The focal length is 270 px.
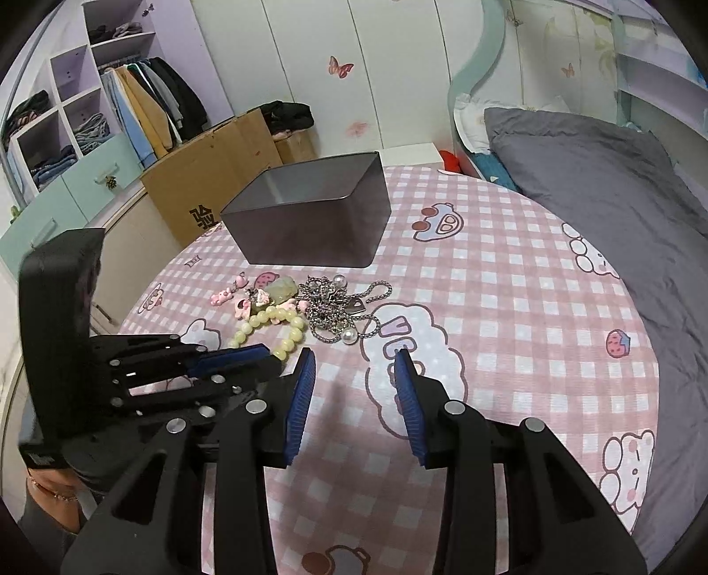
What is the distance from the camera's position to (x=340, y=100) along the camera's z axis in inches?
44.51

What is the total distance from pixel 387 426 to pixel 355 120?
141.5 cm

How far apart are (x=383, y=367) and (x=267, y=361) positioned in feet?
0.241

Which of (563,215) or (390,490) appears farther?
(563,215)

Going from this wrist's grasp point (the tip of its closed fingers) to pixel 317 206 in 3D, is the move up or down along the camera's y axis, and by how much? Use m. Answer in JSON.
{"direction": "up", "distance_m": 0.096}

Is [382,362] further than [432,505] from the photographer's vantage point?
Yes

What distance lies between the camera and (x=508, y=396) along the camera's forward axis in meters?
0.127

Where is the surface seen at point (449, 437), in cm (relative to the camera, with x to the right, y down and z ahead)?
(2.8, 4.3, 6.7)

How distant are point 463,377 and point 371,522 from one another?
97 millimetres

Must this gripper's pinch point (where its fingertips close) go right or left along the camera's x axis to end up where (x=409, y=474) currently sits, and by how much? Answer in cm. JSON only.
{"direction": "right", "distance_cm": 2.8}

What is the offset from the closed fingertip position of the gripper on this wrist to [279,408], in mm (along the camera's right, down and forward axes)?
(-24, 2, -51)

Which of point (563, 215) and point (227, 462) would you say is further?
point (563, 215)

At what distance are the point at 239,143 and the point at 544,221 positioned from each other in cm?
86.1

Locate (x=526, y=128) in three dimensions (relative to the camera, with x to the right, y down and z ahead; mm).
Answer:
(699, -645, 797)

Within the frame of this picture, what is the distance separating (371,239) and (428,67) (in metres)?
1.277

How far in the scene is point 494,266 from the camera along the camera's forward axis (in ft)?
0.638

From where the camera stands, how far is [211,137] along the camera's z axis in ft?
2.082

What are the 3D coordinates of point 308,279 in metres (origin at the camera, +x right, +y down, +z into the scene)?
(-0.039, -0.007, 0.235)

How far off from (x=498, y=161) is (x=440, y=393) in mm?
1065

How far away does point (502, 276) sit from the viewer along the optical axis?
0.608ft

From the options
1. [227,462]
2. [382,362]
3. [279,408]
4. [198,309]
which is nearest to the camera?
[227,462]

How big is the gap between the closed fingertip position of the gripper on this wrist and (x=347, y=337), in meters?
0.056

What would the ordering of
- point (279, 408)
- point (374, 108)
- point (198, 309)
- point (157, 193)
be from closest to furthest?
point (279, 408)
point (198, 309)
point (157, 193)
point (374, 108)

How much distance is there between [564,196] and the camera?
1.780 feet

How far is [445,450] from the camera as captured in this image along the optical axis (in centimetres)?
6.2

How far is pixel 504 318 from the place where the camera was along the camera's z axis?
16.2 centimetres

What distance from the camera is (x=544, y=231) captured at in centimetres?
20.5
